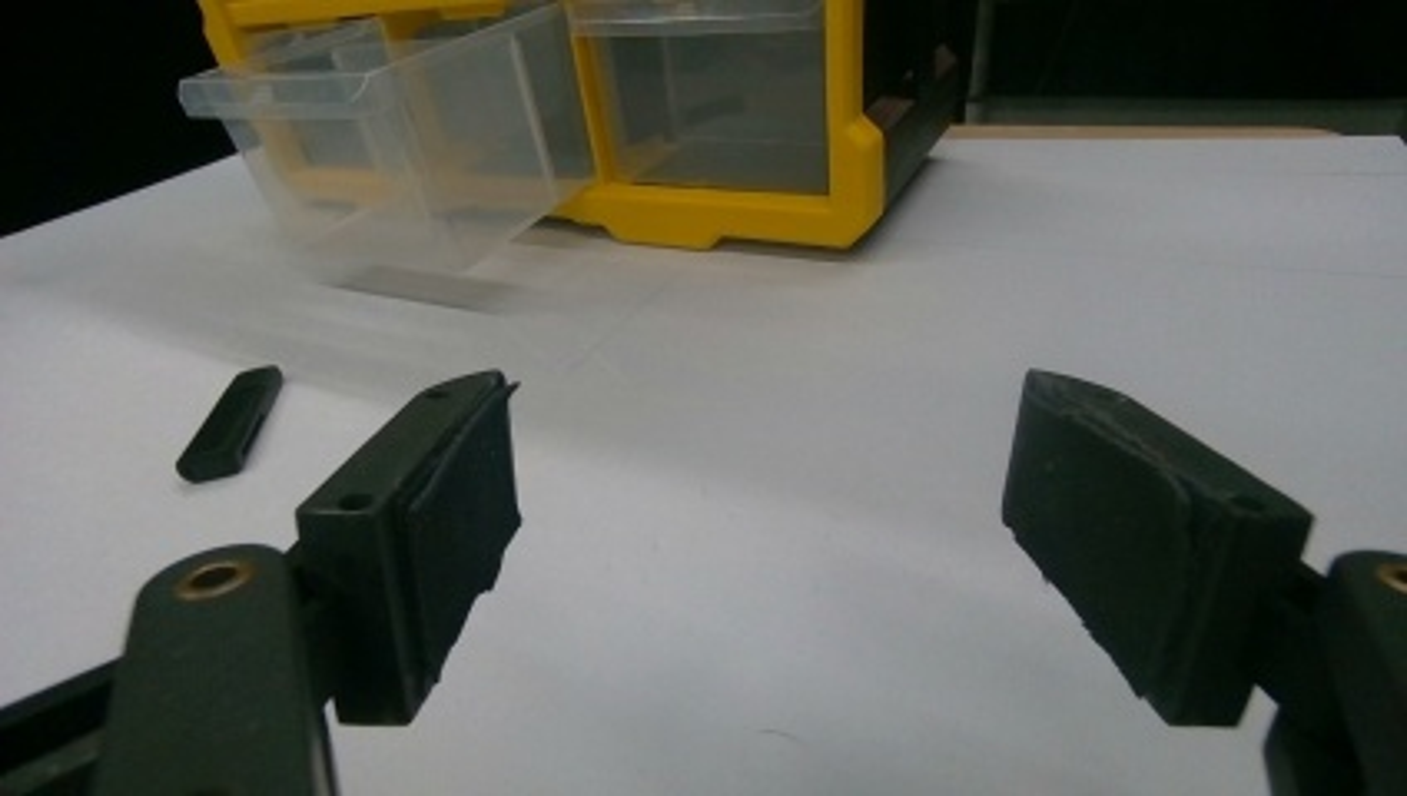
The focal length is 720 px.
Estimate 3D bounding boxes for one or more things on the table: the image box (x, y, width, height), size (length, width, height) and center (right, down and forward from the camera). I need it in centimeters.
1. black plastic part: [1002, 371, 309, 355], [4.5, 1.4, 7.7], [6.0, 3.7, 11.3] cm

